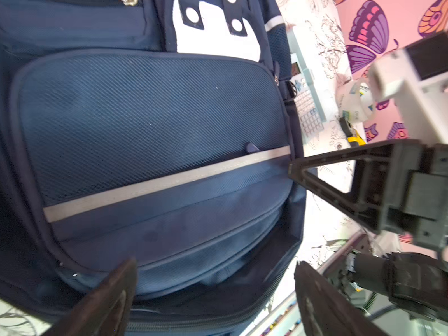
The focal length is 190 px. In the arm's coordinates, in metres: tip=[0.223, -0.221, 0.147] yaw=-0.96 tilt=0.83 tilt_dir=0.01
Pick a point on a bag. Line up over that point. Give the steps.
Bag: at (128, 138)
Where the gripper would land: (172, 249)
Offset right in the picture: about -0.035 m
Offset up in the picture: about 0.077 m
Picture right, in the arm's axes = (cos(yaw), sin(yaw)) = (cos(-0.96), sin(-0.96)) = (0.574, -0.819)
Picture up, in the arm's axes = (-sin(yaw), cos(yaw)) = (0.819, 0.574)
Move = offset right * picture right + offset up * picture up = -0.035 * (0.574, -0.819) + 0.077 * (0.819, 0.574) = (0.043, 0.073) m
Target = tip + move = (0.223, -0.221) + (0.043, 0.073) = (0.266, -0.148) m
Distance to move = sqrt(0.043^2 + 0.073^2) = 0.085 m
Lined up already (within 0.02 m)? 0.085 >= 0.02, so no
